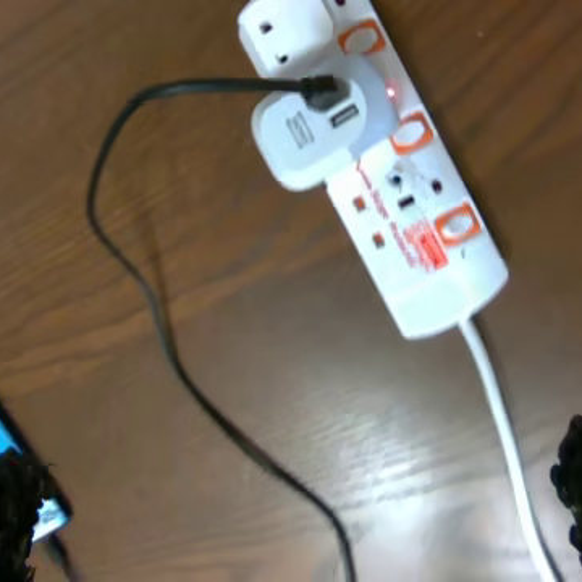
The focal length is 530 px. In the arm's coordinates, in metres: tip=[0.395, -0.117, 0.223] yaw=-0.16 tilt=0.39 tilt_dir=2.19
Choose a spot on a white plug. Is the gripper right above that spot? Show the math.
White plug: pixel (306, 120)
Where the gripper would land: (382, 298)
Error right in the image: about -0.035 m
Error up in the image: about 0.092 m
Image right, in the arm's axes = (cos(yaw), sin(yaw)) = (cos(-0.16), sin(-0.16)) = (0.987, -0.159)
Image up, in the arm's axes = (-sin(yaw), cos(yaw)) = (0.159, 0.987)
Move = error right * image right + error up * image up = -0.035 * (0.987, -0.159) + 0.092 * (0.159, 0.987) = (-0.020, 0.096) m
Goal = tip + move = (0.395, -0.117) + (-0.020, 0.096) = (0.375, -0.021) m
Distance to move = sqrt((-0.020)^2 + 0.096^2) = 0.098 m
Lined up (within 0.02 m)? 0.098 >= 0.02, so no
